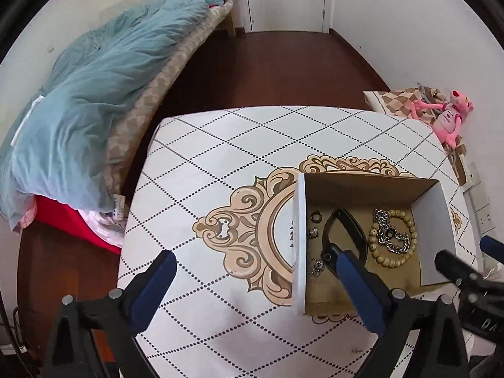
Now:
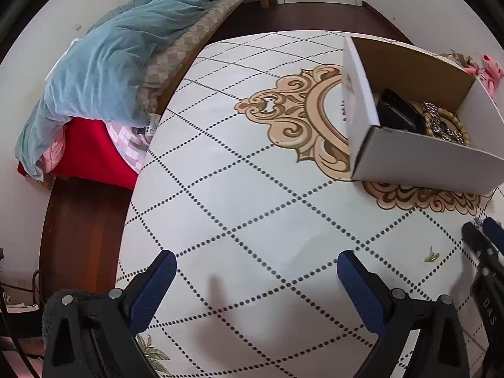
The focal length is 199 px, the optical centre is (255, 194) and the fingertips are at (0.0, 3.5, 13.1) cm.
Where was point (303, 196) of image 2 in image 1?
[253, 318]
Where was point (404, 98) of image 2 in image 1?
[352, 218]
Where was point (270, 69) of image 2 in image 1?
[225, 177]
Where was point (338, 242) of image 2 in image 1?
[280, 349]
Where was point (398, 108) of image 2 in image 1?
[346, 226]
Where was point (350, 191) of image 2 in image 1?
[290, 314]
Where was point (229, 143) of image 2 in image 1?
[191, 269]
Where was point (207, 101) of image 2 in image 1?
[167, 215]
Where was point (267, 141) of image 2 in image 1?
[223, 270]
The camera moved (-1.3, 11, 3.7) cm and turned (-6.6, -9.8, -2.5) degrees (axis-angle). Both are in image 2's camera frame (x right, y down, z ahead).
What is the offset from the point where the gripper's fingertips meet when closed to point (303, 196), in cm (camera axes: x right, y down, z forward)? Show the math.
Match in image 1: (253, 318)
Lens distortion: too large to triangulate
Depth ≈ 15.6 cm
Right of the camera = (x - centre x) × depth / focal length = (303 - 255) × 15.6 / 199 = 3.8 cm
Down from the camera = (y - centre y) × depth / focal length = (196 - 194) × 15.6 / 199 = 0.2 cm
From the fingertips = (right, down, depth) - fingertips = (3.8, 0.2, 15.6) - (0.0, 3.5, 13.1) = (3.8, -3.3, 2.5) cm
Between the fingers? no
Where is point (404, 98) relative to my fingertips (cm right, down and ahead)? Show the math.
Match in image 1: (352, 218)
Lens distortion: too large to triangulate
Depth ≈ 14.5 cm
Right of the camera ≈ 15.4 cm
Down from the camera ≈ -9.9 cm
From the fingertips = (right, down, depth) - fingertips = (15.4, -9.9, 14.5) - (0.0, 3.5, 13.1) = (15.4, -13.4, 1.4) cm
Between the fingers? no
